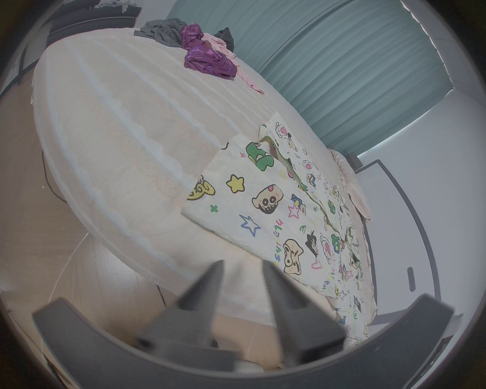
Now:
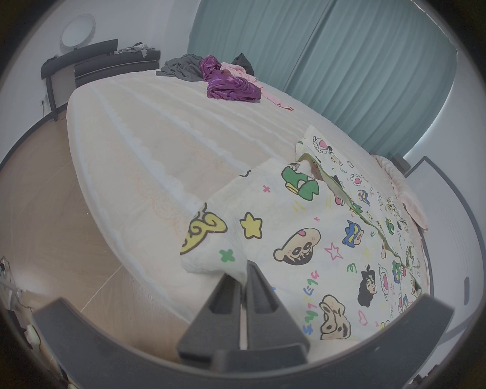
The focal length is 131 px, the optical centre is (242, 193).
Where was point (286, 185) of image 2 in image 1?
[249, 156]
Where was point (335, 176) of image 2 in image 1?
[288, 159]
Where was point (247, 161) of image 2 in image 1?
[217, 135]
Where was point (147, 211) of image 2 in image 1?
[131, 168]
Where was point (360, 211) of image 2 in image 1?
[306, 190]
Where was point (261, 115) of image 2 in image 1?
[233, 94]
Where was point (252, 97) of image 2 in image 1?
[227, 74]
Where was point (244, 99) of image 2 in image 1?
[219, 74]
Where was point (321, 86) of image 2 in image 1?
[296, 77]
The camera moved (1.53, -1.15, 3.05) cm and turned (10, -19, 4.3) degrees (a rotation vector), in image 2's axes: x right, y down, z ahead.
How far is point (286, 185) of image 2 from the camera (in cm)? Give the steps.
Match in image 1: (249, 156)
Lens distortion: small
Corrected for the turn = (249, 156) rotated by (-10, 19, -4.3) degrees = (292, 176)
Disparity in y = 176 - 185 = -9 px, too small to triangulate
Depth ≈ 13.4 cm
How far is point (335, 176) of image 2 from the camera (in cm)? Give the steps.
Match in image 1: (288, 159)
Lens distortion: too large to triangulate
Depth ≈ 20.9 cm
